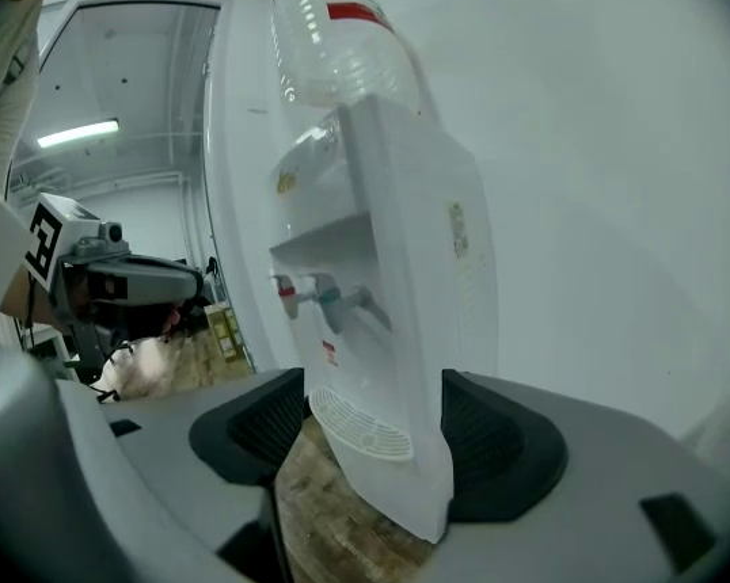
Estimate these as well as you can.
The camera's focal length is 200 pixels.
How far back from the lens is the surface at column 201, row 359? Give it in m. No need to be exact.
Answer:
About 1.67 m
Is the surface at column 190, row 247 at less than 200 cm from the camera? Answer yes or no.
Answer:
No
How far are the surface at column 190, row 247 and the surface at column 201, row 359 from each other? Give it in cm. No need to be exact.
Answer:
About 271 cm
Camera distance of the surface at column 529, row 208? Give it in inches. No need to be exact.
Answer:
About 11 in
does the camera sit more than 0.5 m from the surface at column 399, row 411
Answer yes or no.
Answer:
No
